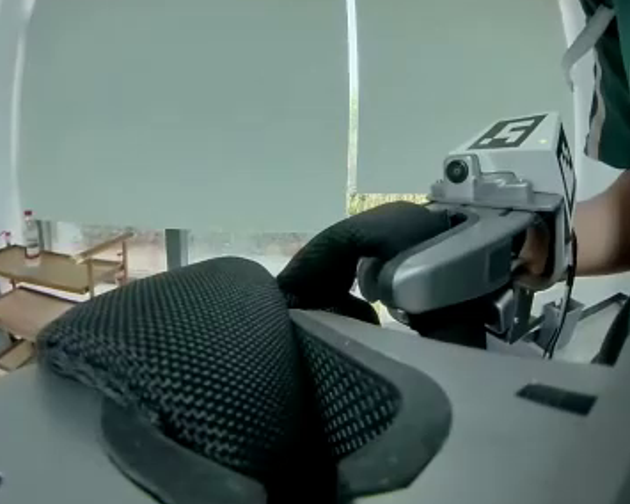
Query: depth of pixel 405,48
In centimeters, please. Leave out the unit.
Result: 114.4
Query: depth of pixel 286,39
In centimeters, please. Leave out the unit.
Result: 102.0
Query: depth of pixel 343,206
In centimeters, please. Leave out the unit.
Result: 135.5
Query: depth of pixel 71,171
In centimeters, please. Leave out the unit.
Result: 101.6
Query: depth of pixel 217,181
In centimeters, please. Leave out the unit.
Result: 119.1
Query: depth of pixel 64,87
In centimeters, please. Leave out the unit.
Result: 84.9
